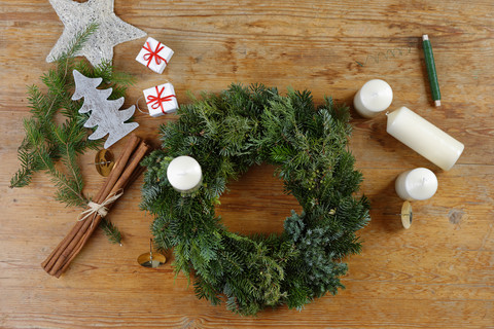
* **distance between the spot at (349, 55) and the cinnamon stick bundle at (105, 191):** 43.2 cm
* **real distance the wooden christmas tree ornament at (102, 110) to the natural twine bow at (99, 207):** 14.6 cm
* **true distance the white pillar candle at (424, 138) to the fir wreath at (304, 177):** 19.7 cm
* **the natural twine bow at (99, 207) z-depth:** 65.0 cm
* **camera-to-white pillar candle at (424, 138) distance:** 64.1 cm
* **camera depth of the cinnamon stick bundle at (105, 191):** 65.8 cm
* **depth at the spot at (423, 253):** 67.1 cm
